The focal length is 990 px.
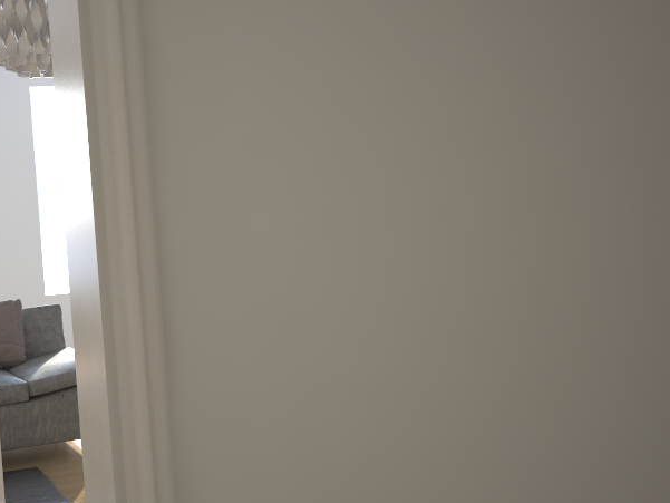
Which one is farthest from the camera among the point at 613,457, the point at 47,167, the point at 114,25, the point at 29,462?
the point at 47,167

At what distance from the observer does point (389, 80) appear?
1.16 meters

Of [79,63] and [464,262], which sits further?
[464,262]

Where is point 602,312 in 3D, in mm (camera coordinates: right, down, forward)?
(342, 79, 1305)

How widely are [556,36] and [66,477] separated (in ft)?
12.7

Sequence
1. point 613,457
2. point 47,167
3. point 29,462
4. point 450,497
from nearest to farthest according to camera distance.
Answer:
1. point 450,497
2. point 613,457
3. point 29,462
4. point 47,167

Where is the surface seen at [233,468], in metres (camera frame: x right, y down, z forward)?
(-0.11, 0.24, 1.07)

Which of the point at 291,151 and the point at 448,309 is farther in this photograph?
the point at 448,309

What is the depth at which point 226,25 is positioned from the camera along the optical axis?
1.07 meters

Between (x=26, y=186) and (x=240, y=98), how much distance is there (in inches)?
284

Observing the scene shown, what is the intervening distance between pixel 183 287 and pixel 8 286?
7190 millimetres

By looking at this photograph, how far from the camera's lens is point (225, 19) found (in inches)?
42.0

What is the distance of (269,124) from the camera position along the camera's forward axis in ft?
3.58

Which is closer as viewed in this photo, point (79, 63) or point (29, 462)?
point (79, 63)

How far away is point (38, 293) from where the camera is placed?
25.9 ft

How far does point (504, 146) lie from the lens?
1236 mm

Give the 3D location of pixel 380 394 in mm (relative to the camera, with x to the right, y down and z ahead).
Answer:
(52, 165, 1152)

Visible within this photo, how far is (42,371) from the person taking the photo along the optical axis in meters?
4.99

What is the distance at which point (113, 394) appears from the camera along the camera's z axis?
3.31 feet

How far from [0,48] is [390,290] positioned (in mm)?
2733

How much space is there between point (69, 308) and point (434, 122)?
7.24m

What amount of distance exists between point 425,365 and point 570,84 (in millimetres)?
409

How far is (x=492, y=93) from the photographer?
123 cm
